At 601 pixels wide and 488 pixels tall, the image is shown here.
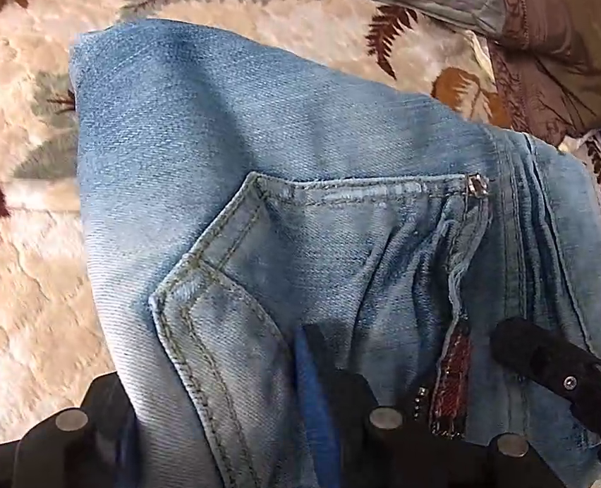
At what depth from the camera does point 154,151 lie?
0.119m

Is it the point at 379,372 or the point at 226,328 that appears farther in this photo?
the point at 379,372

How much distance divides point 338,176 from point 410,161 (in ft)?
0.115

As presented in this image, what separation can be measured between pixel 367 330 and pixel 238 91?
0.089 m

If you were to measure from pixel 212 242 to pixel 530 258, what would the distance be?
0.144 m

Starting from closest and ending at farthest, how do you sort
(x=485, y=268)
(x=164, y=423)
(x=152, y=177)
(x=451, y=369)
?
1. (x=164, y=423)
2. (x=152, y=177)
3. (x=451, y=369)
4. (x=485, y=268)

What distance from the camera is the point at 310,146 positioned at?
5.64 inches

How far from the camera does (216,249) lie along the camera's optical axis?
11.0cm

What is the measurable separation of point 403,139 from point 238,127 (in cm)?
6.7

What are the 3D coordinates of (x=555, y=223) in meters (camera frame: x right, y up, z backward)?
(0.124, 0.008, -0.183)

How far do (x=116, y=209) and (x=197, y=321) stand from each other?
0.040 meters

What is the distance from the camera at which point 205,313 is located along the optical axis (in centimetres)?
10.3

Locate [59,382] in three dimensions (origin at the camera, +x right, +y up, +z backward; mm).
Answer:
(-103, -63, -162)

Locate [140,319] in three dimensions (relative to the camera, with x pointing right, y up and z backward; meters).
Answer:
(-0.038, -0.018, -0.097)

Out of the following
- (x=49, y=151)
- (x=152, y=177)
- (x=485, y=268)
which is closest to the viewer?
(x=152, y=177)

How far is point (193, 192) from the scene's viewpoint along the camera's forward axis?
11.5cm

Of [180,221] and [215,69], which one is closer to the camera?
[180,221]

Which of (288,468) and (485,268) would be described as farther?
(485,268)

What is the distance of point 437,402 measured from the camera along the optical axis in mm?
132

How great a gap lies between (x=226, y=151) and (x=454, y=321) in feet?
0.313

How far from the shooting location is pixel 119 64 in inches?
5.28

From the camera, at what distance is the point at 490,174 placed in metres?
0.180

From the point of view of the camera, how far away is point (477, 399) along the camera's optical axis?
0.152 metres
